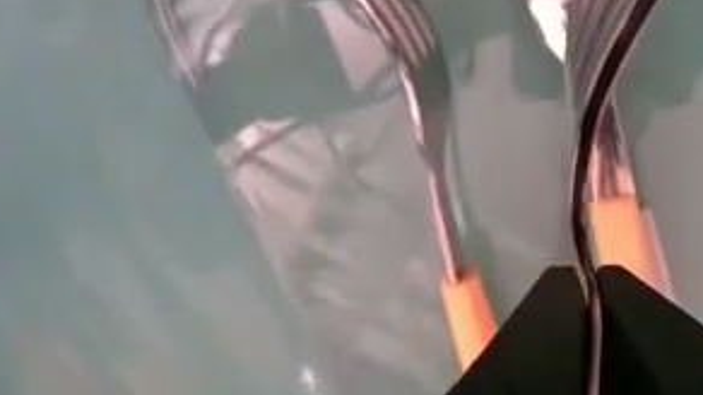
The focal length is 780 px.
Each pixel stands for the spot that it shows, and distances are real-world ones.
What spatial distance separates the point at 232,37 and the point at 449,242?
6.9 cm

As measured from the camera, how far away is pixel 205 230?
20.8 cm

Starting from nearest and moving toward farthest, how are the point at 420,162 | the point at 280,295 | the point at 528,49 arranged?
the point at 528,49 < the point at 420,162 < the point at 280,295

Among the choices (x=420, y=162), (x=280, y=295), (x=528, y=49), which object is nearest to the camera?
(x=528, y=49)

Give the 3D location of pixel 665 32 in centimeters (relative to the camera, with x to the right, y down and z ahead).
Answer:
(6.6, -3.5, 15.4)

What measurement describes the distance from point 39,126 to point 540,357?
0.169 meters

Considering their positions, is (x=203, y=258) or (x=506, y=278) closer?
(x=506, y=278)

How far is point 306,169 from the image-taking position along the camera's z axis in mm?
193

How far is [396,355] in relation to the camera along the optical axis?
207 mm

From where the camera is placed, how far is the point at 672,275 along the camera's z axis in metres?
0.176

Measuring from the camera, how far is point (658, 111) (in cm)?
16.1

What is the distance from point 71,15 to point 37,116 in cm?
2.9

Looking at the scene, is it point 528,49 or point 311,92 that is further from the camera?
point 311,92

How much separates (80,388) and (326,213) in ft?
0.318

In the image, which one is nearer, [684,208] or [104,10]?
[684,208]

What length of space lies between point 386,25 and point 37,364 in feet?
0.477

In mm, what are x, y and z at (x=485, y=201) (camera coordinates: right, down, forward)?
(31, 1, 180)

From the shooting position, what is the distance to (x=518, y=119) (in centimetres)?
17.0

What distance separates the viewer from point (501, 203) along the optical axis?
0.588 feet

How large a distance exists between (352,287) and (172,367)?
6.0cm

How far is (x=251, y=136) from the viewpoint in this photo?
0.193 metres

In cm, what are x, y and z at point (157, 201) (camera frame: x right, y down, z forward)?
(-4.7, 0.1, 20.9)

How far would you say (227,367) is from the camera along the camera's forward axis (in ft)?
0.736
